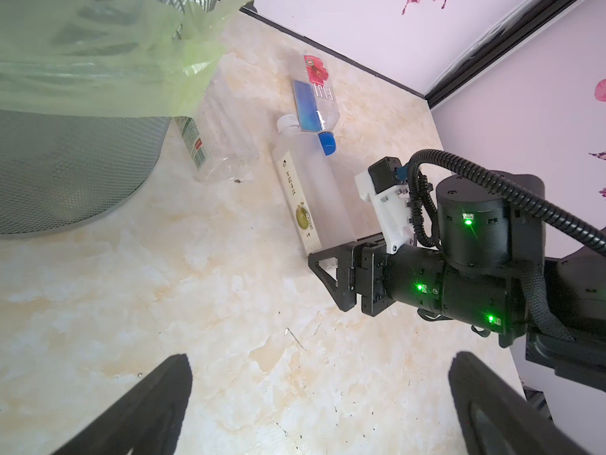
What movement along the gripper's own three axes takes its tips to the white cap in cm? 4.2 to the left / 1.2 up / 38.2 forward
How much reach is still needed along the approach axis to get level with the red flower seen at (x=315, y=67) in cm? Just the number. 41.8
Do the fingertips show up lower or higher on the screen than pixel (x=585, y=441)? higher
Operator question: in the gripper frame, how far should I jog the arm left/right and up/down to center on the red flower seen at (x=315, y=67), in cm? 0.1 to the right / 8.4 up
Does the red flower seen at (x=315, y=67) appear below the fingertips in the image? no
